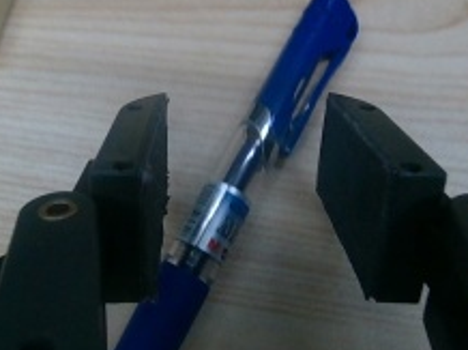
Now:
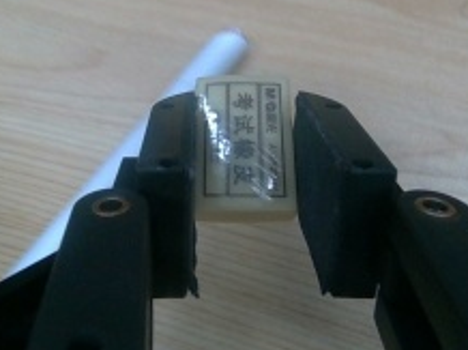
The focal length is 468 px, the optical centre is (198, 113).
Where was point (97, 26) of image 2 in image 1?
out of view
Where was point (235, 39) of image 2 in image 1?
out of view
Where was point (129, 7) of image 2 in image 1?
out of view
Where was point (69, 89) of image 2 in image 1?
out of view
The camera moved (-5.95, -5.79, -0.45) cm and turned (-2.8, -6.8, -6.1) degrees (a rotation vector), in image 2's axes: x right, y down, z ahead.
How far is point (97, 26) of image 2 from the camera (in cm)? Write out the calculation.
Same point in image 1: out of view, so can't triangulate
Depth by eye ≈ 18.4 cm
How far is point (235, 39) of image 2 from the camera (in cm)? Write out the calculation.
Same point in image 1: out of view, so can't triangulate
Depth by eye ≈ 16.3 cm
